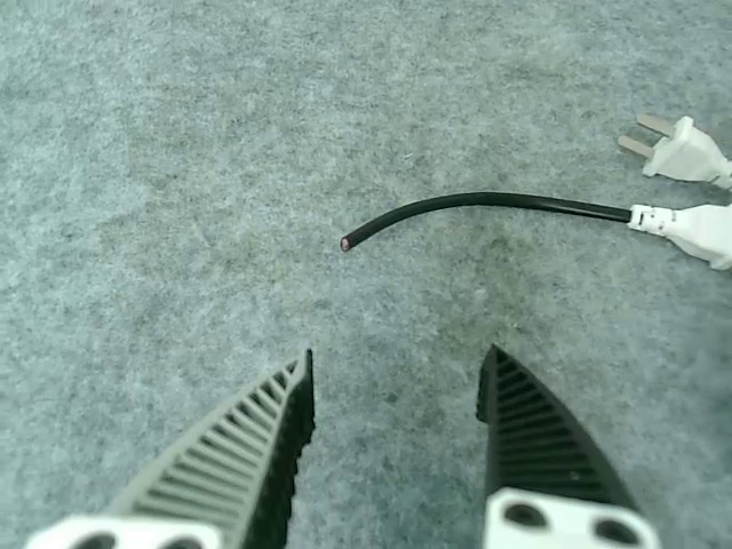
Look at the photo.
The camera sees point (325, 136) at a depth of 221 millimeters.
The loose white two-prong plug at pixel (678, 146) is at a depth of 199 millimeters.
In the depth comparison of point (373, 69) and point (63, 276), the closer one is point (63, 276).
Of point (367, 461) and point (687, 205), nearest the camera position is point (367, 461).
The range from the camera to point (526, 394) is 108 millimeters.
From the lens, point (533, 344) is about 184 millimeters away.
